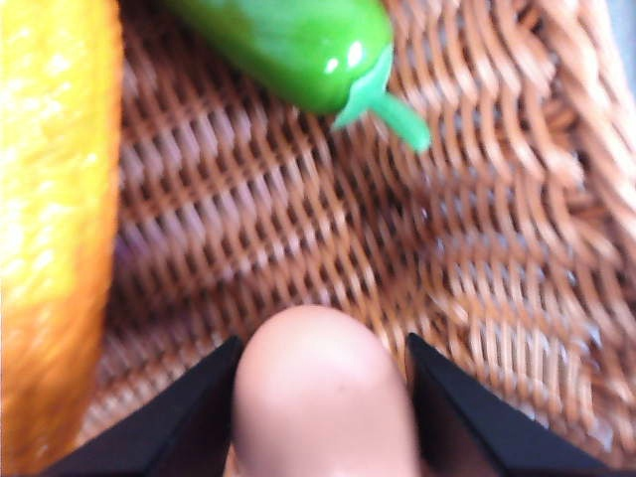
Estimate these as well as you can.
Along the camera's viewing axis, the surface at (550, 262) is 4.4 inches out.
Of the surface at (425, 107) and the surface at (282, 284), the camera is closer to the surface at (425, 107).
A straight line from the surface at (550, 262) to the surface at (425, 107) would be 2.0 inches long.
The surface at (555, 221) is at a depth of 4.2 inches.
